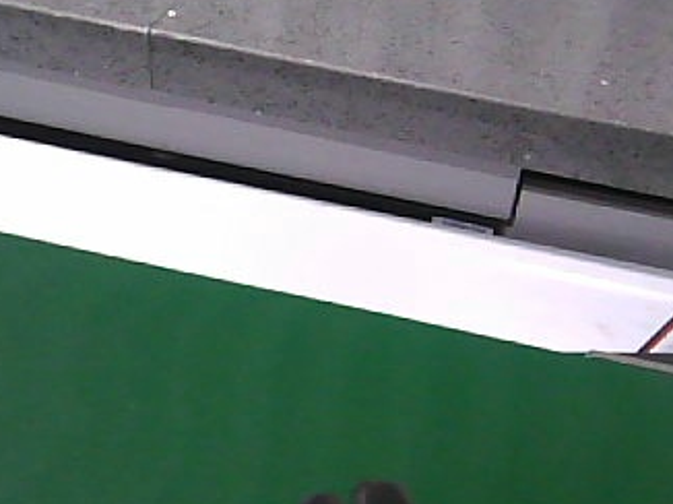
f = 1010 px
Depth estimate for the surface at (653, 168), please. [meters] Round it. Roughly 0.57 meters.
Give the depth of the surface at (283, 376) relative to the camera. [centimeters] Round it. Roughly 40 centimeters.
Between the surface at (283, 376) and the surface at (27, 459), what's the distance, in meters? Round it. Roughly 0.10 meters.
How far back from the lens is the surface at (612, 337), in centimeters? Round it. Roughly 55 centimeters.
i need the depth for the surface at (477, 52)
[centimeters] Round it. Roughly 62 centimeters.
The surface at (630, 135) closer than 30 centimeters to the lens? Nope.
